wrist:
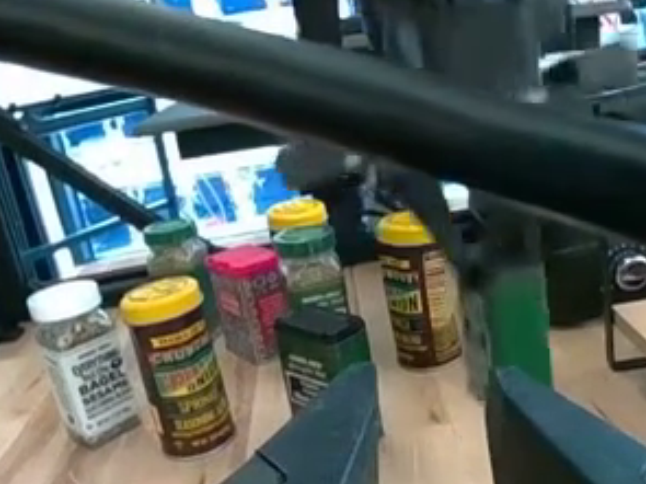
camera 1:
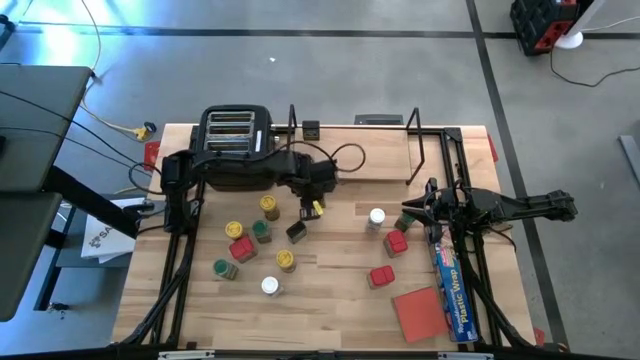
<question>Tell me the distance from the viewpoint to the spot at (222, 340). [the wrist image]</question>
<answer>62.3 centimeters</answer>
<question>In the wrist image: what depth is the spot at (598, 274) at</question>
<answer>51.4 centimeters</answer>
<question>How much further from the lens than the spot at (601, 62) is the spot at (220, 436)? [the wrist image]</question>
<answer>10.7 centimeters</answer>
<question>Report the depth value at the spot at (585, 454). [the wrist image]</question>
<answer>7.1 centimeters</answer>
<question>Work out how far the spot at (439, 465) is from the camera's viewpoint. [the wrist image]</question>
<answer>39.5 centimeters</answer>
